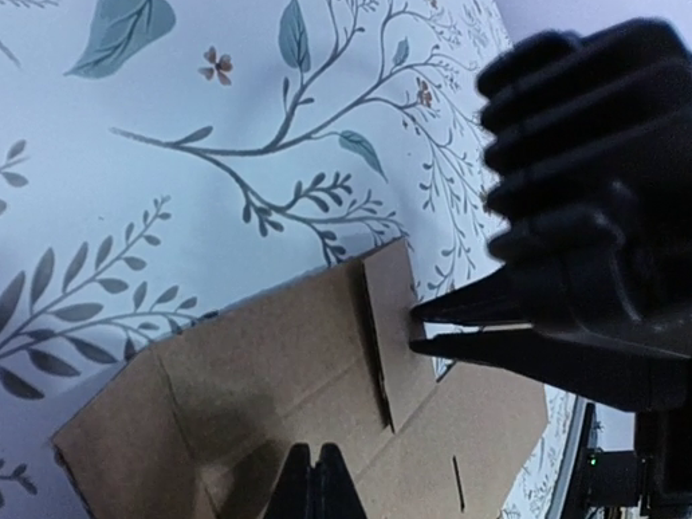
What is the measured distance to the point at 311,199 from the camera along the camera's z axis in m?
0.126

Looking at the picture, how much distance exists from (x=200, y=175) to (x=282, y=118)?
35 millimetres

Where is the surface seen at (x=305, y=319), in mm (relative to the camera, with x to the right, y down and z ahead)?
(-10, 15, 116)

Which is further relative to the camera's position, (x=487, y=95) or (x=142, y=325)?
(x=142, y=325)

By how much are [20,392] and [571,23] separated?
559 millimetres

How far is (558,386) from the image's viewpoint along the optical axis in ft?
0.341

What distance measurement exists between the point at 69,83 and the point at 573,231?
8.6 centimetres

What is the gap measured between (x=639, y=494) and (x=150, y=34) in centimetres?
52.4

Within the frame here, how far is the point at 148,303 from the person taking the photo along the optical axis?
82 mm

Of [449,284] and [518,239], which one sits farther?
[449,284]

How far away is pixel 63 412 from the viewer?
6.5cm

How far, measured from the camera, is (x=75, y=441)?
6.5 cm

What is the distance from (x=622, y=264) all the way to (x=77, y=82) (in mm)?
92

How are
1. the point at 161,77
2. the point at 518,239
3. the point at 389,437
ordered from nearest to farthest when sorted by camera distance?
the point at 518,239
the point at 161,77
the point at 389,437

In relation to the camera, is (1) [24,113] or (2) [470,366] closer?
(1) [24,113]

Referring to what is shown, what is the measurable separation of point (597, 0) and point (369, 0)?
15.56 inches

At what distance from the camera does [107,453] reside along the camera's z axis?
0.069 metres

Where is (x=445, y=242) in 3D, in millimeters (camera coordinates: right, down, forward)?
(43, -7, 195)

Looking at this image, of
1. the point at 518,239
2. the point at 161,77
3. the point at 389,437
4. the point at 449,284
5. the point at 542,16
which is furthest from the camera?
the point at 542,16

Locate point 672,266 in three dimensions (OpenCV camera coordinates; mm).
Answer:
(30, 1, 34)

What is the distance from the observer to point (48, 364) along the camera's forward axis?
6.4 centimetres

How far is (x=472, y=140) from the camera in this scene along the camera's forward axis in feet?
0.813

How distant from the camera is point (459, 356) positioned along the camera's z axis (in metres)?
0.133
